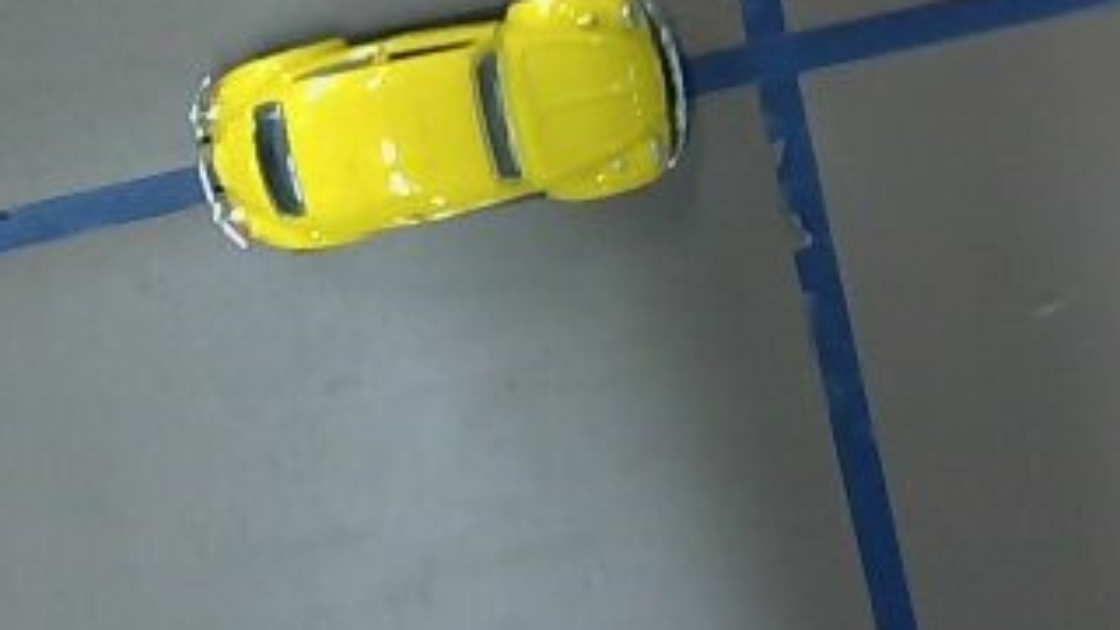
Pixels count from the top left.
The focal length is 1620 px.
Operator: In the real world, how wide is the car (cm)? Just the number.
Robot: 3.9
Operator: Along its longest axis, how long is the car (cm)? Just the number.
Robot: 10.6
Operator: What's the camera's distance to the car (cm)? Just the number.
Robot: 33.9
